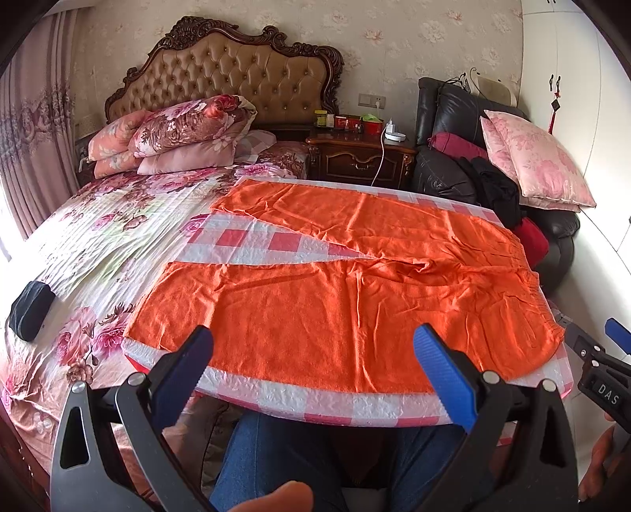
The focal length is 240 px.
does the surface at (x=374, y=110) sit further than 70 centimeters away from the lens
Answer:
yes
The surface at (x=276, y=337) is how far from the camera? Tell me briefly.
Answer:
Measured from the camera, the surface at (x=276, y=337) is 32.7 centimeters away.
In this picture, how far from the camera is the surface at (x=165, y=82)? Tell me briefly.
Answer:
The depth of the surface at (x=165, y=82) is 113.4 centimeters.
